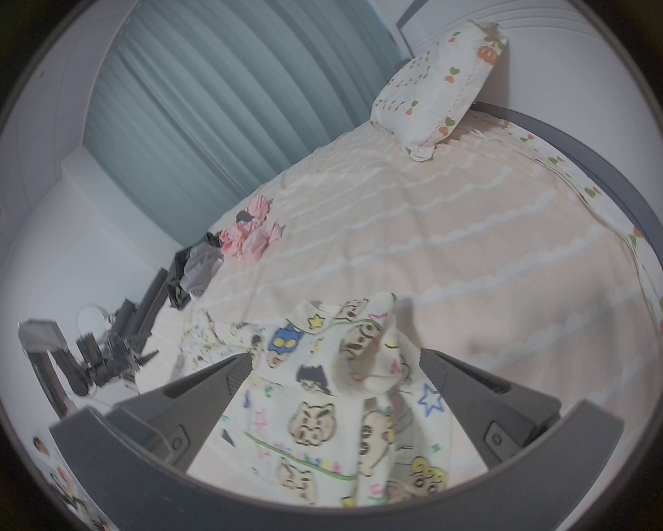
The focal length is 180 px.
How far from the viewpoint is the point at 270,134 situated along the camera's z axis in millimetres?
1160

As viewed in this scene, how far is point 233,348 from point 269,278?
0.151 meters

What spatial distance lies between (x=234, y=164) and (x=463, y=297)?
1813 millimetres

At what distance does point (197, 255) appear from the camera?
60.3cm

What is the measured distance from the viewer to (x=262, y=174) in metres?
1.430

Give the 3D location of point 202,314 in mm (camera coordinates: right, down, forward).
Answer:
(-364, 137, 431)

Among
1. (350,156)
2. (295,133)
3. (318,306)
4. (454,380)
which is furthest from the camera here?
(295,133)

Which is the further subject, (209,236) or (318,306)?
(209,236)

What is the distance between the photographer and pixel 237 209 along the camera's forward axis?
3.700 ft

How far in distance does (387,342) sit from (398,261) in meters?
0.111

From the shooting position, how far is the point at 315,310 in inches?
9.28

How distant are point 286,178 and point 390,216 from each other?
2.559 feet

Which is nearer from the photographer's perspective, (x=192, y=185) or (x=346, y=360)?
(x=346, y=360)

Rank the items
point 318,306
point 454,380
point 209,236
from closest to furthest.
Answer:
point 454,380 → point 318,306 → point 209,236

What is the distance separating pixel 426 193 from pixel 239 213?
784 millimetres

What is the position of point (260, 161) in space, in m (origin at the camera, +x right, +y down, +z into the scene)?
(-0.606, -0.890, 1.340)

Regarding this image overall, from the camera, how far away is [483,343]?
118mm

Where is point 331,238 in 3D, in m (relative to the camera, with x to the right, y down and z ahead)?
(0.001, -0.050, 0.322)

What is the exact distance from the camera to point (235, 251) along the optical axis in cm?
51.8

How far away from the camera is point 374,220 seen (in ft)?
0.949

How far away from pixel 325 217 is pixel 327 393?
33.1cm

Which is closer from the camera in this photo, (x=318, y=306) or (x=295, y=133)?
(x=318, y=306)

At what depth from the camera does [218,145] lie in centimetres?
120.4
